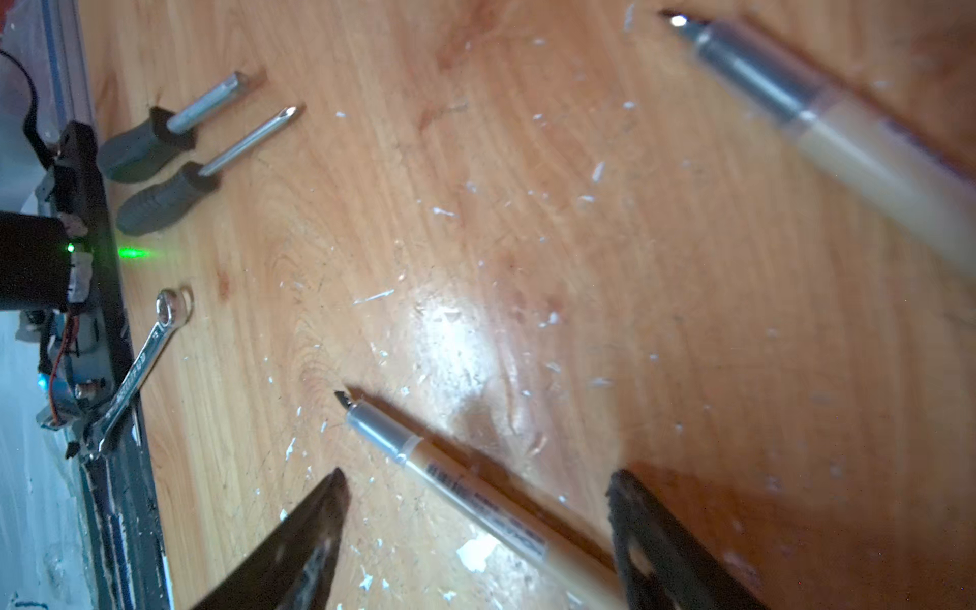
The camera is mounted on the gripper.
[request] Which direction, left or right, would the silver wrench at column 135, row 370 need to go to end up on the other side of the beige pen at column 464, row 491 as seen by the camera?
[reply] Right
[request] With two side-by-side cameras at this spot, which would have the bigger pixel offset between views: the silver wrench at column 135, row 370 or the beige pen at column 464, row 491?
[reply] The beige pen
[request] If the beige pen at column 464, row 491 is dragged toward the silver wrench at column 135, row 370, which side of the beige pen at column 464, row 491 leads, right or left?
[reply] Left
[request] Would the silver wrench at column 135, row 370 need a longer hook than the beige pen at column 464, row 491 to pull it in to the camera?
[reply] Yes
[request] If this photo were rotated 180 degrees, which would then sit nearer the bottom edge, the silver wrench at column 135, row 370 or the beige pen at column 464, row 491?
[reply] The silver wrench
